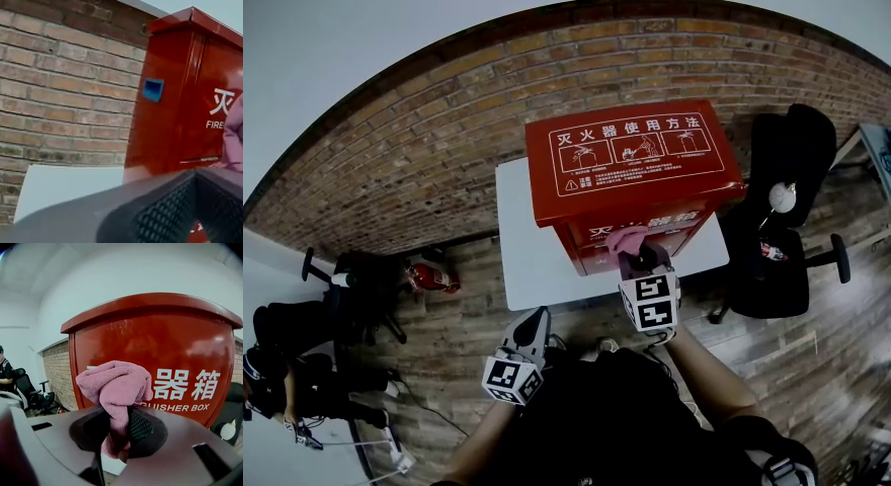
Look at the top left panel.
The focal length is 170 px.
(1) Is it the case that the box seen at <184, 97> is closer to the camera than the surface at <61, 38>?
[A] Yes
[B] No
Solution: [A]
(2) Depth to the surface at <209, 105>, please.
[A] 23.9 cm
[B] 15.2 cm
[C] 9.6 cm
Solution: [A]
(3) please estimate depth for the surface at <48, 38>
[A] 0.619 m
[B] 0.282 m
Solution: [A]
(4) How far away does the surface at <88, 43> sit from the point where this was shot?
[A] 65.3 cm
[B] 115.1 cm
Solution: [A]
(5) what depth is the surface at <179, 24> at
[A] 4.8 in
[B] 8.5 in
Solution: [B]
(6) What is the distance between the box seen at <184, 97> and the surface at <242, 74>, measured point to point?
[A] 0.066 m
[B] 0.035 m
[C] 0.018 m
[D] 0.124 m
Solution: [D]
